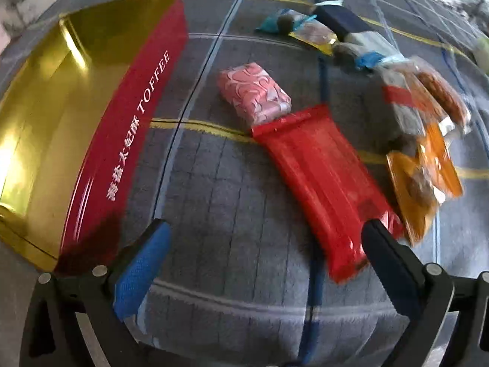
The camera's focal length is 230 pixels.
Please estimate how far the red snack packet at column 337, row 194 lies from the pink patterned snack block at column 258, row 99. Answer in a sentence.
The distance from the red snack packet at column 337, row 194 to the pink patterned snack block at column 258, row 99 is 77 mm.
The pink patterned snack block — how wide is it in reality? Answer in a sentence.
Side to side, the width of the pink patterned snack block is about 34 mm.
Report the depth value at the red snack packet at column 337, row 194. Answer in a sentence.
In this image, the depth of the red snack packet at column 337, row 194 is roughly 130 mm.
